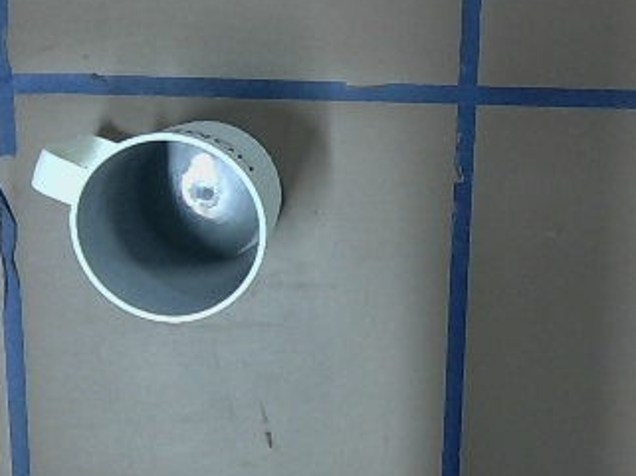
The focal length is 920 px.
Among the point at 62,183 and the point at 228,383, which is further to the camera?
the point at 228,383

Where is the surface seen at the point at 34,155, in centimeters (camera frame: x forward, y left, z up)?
(49.6, 14.8, 4.3)

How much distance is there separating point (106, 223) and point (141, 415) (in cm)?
13.6

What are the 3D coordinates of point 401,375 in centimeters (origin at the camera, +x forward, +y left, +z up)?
(50.9, -4.6, -7.6)

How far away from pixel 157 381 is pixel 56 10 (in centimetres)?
20.4

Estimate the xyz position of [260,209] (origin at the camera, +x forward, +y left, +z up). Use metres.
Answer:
(0.401, 0.025, 0.012)

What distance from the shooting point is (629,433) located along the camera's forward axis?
1.668 feet

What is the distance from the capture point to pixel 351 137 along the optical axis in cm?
48.3

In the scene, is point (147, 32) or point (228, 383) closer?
point (147, 32)

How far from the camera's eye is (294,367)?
0.512m

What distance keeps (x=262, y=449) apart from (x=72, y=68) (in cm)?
23.0

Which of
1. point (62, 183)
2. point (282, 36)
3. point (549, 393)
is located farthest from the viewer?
point (549, 393)

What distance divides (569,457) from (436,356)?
97mm

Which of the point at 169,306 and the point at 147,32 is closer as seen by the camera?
the point at 169,306

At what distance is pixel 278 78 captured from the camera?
1.572ft

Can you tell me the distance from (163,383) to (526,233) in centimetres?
21.5

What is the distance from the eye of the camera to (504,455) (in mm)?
515

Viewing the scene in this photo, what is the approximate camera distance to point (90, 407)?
1.717 feet

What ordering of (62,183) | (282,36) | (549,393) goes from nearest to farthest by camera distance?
(62,183) < (282,36) < (549,393)

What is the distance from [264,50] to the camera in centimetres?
47.6

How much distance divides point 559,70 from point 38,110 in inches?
10.71

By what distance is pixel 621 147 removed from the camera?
0.475 metres

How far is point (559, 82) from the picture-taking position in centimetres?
47.0
